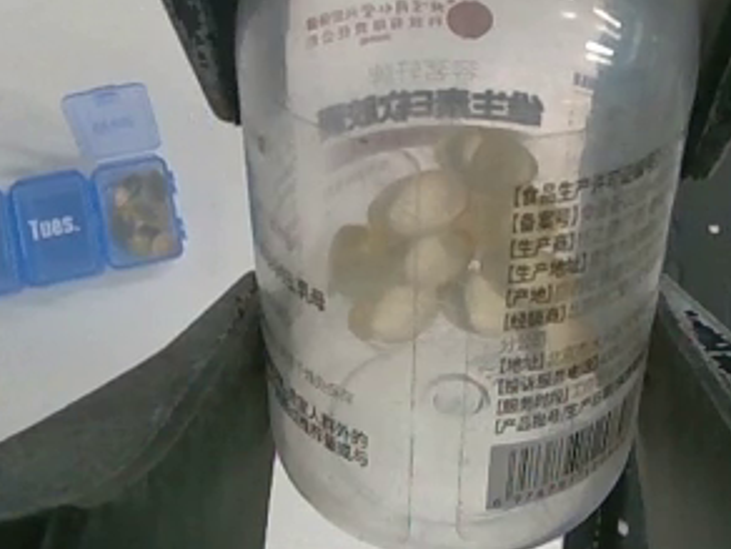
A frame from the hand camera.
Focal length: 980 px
nearer the camera? the spot at (96,362) or the spot at (557,294)
The spot at (557,294)
In terms of distance from the camera, does the spot at (46,437) exceed the spot at (234,442)?
No
what depth is the spot at (479,196) at
Round it. Say it as you would aloud.
Four inches
